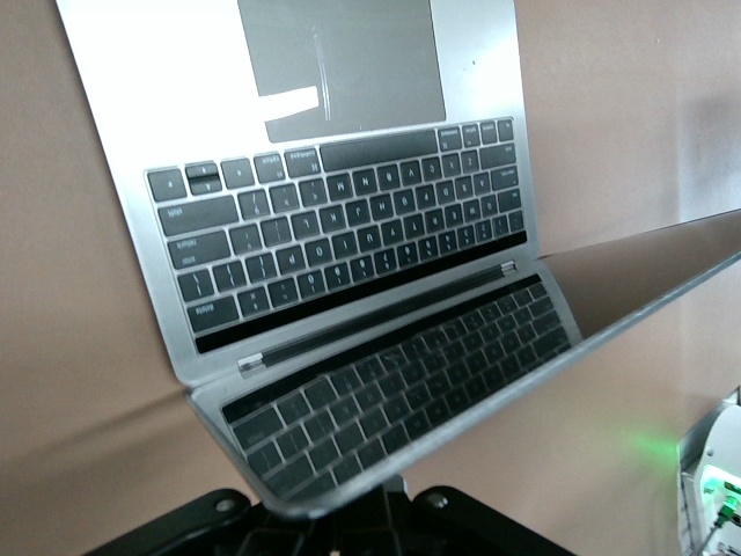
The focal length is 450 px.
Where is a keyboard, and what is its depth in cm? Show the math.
Location: (273, 232)
Edge pixels: (329, 143), (353, 298)
Apparent size = √((353 − 329)² + (298 − 143)²) = 157 px
True size ≈ 10.2 cm
Distance = focal length × true size / apparent size = 450 × 10.2 / 157 = 29.2 cm
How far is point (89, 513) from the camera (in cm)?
24.0
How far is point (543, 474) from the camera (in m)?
0.453
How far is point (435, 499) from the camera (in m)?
0.109
